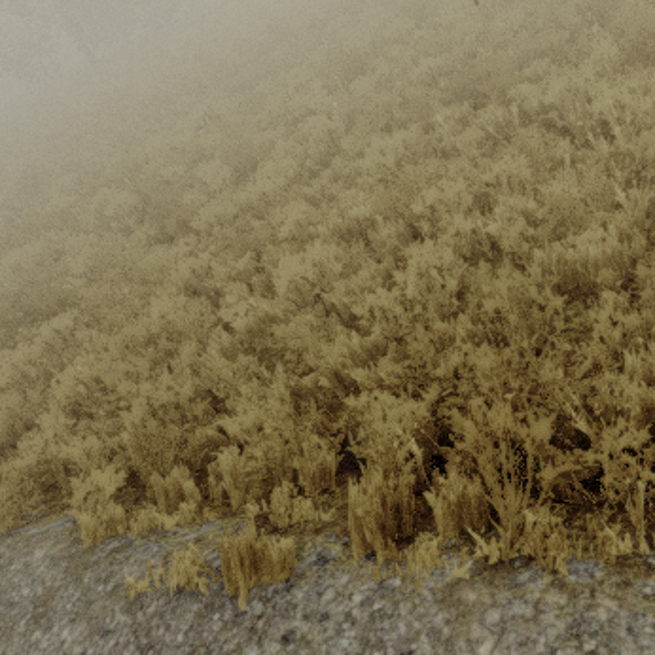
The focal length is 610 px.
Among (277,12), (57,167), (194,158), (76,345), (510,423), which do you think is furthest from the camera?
(277,12)

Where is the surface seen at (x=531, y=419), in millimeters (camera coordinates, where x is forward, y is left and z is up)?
(3199, -1075, -462)

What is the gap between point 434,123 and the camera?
25.1 feet

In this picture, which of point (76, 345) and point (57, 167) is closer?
point (76, 345)

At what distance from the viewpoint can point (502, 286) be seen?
4.12m

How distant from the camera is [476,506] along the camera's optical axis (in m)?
3.50

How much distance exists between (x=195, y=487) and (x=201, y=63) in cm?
1766

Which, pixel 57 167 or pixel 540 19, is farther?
pixel 57 167

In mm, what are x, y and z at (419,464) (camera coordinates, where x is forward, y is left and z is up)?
(3947, -593, -832)

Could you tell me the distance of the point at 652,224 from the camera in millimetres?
4749

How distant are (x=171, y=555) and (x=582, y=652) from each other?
2.56 m

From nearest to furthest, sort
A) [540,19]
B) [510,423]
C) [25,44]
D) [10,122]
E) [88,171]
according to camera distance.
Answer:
[510,423] < [540,19] < [88,171] < [10,122] < [25,44]

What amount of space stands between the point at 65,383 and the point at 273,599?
3.68m

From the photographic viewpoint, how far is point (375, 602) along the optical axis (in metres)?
3.19

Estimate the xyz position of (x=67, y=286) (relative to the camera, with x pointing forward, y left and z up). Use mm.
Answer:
(8618, 3517, 628)

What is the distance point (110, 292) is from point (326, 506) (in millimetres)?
4738

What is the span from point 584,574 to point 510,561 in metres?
0.37

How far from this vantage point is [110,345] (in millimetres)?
6268

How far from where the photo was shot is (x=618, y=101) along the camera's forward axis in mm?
5720

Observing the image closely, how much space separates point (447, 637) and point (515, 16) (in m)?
8.96

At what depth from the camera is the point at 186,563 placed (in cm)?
382

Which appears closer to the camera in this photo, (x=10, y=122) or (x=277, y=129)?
(x=277, y=129)

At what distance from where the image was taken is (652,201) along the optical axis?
478 centimetres
